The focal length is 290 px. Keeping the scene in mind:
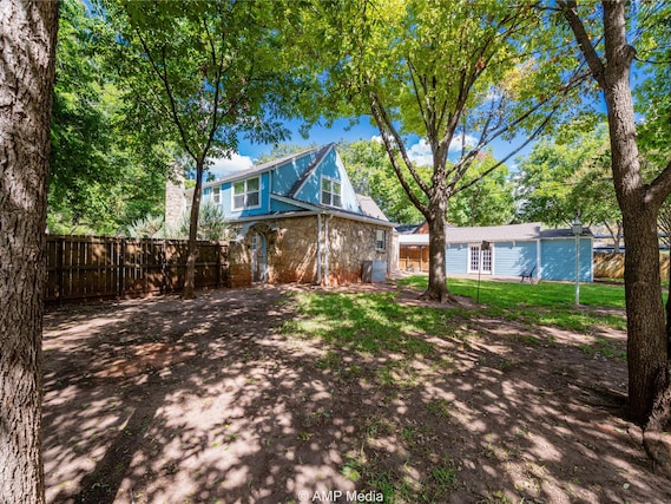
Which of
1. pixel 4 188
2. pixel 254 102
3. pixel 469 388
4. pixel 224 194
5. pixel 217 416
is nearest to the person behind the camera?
pixel 4 188

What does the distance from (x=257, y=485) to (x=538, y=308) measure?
8.73 m

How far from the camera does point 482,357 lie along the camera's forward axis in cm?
439

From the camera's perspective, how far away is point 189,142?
30.8 feet

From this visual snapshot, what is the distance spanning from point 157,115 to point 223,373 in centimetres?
912

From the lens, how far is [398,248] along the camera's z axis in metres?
23.2

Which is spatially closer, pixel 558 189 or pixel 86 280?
pixel 86 280

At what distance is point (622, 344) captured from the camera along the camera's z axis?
5.02 metres

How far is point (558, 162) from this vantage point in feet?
72.7

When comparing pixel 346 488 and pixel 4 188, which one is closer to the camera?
pixel 4 188

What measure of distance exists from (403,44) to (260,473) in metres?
9.23

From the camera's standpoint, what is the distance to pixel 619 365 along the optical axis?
13.5 ft

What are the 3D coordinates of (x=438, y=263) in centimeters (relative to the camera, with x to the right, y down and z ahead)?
(310, 36, 872)

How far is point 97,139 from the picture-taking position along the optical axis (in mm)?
9947

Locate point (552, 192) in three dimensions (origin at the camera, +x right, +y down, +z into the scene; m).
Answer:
(13.88, -3.76, 18.36)

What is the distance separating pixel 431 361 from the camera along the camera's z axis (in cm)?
421

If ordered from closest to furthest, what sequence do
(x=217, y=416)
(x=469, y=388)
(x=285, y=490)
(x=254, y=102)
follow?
(x=285, y=490) → (x=217, y=416) → (x=469, y=388) → (x=254, y=102)

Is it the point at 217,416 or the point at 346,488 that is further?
the point at 217,416

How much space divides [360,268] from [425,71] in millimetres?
8374

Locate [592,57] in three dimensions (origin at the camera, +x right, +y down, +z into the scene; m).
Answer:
(2.96, -2.23, 3.29)

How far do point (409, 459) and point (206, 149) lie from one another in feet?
30.5

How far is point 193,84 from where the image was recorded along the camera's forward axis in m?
8.95

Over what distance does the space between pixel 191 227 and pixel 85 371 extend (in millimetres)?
5837
